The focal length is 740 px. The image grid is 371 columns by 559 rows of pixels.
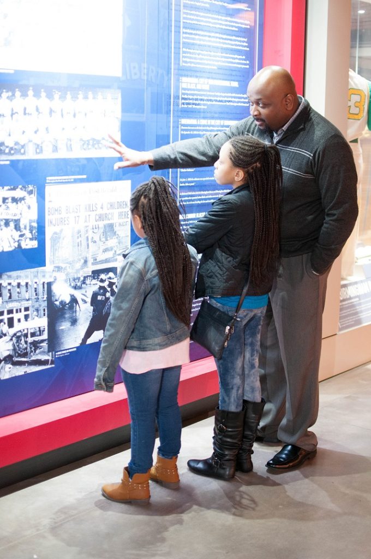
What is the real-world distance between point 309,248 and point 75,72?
1.34 meters

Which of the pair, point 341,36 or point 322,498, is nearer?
point 322,498

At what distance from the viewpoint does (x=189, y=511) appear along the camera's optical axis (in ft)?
9.95

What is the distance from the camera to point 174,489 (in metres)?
3.22

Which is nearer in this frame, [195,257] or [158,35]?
[195,257]

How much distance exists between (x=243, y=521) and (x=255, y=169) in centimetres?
143

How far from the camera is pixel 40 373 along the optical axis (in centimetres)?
348

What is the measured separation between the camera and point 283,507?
122 inches

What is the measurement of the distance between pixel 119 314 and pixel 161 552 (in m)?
0.90

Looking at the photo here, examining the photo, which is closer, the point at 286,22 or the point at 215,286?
the point at 215,286

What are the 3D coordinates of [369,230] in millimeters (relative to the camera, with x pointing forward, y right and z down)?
(5512, 1372, -365)

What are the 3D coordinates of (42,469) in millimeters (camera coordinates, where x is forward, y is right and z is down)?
(3357, -650, 866)

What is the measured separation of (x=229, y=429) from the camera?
10.6 ft

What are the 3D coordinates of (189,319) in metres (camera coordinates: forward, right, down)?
(3.03, 0.01, 0.16)

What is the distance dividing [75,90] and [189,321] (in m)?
1.21

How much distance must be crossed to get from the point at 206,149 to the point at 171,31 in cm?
75

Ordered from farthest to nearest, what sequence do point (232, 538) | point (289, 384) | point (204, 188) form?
point (204, 188) → point (289, 384) → point (232, 538)

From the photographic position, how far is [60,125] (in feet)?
11.0

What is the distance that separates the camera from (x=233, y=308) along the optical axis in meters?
3.14

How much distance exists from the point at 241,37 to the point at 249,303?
1.87 metres

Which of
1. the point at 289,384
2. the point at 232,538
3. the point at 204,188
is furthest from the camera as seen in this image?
the point at 204,188

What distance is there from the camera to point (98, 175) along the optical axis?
3570mm

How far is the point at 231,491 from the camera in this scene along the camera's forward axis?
322cm
